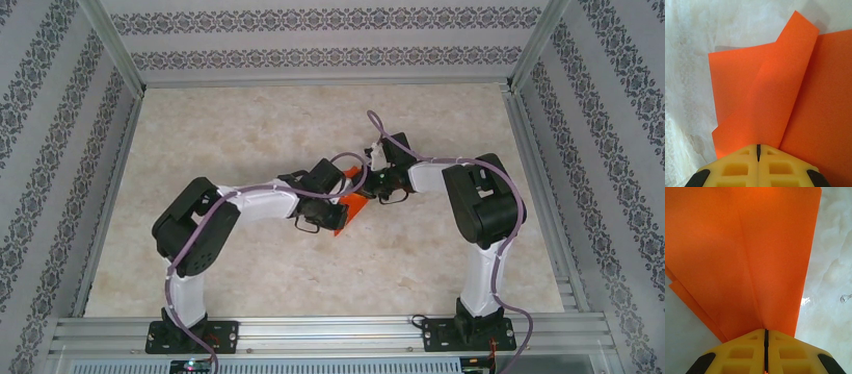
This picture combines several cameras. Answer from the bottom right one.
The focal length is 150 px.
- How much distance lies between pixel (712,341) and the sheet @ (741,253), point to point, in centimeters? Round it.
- Roughly 5 centimeters.
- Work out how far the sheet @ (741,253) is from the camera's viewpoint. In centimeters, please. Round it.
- About 8 centimeters from the camera.
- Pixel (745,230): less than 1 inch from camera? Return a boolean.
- False
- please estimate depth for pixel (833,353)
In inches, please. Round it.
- Around 5 inches.
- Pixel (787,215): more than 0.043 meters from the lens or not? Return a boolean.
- True
